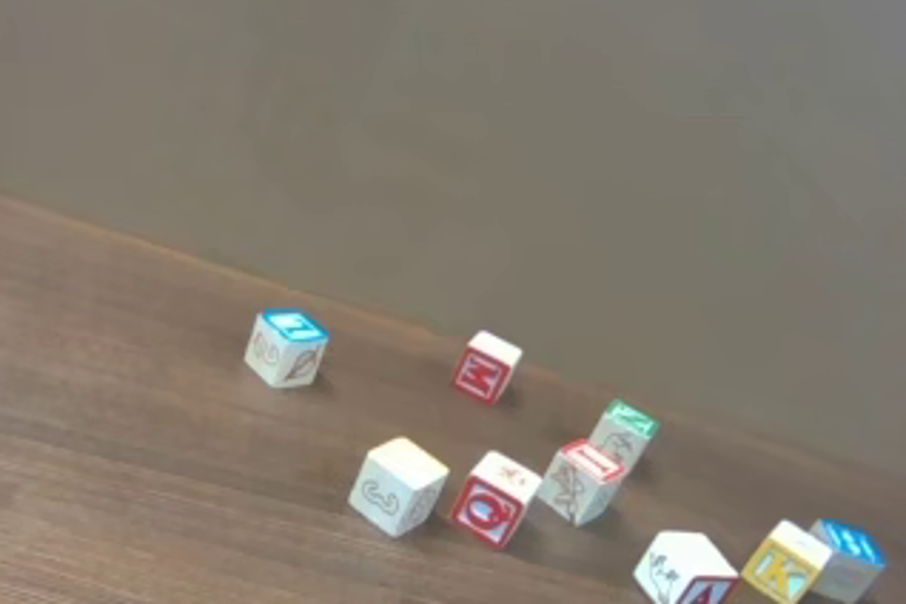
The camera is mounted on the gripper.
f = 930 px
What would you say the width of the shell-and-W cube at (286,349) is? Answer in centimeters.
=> 3.9 centimeters
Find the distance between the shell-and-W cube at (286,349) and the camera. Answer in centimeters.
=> 49.4 centimeters
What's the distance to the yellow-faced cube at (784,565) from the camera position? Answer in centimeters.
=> 47.8 centimeters
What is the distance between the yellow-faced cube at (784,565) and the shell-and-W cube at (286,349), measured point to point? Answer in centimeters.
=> 28.3 centimeters
